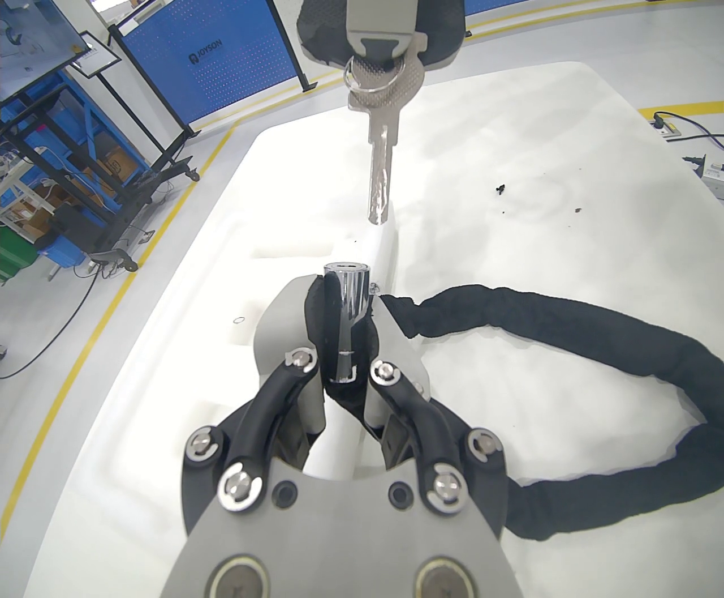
Need depth of the key at pixel <378, 170> from the camera. [metres] Number only.
Answer: 0.099
What depth would a depth sensor at the camera report for the spot at <183, 46> in metres? Number only.
Answer: 2.376
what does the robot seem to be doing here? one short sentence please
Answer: it seems to be lining up a key with a lock cylinder to unlock it.
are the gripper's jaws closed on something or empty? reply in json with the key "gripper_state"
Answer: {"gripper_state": "closed on something"}
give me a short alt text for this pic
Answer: robot gripper with a lock and key over a white table
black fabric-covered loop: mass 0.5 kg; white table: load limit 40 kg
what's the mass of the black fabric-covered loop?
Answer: 0.5 kg
